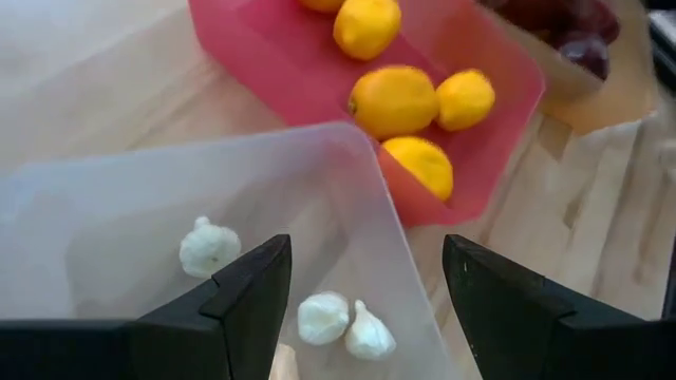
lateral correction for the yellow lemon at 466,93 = Right
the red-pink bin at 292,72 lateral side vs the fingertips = Left
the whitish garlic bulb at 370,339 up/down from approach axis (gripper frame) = Down by 4.1 in
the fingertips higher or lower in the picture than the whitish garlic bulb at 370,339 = Higher
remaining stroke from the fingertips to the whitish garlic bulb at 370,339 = 2.9 in
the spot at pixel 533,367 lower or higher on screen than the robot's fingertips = Lower
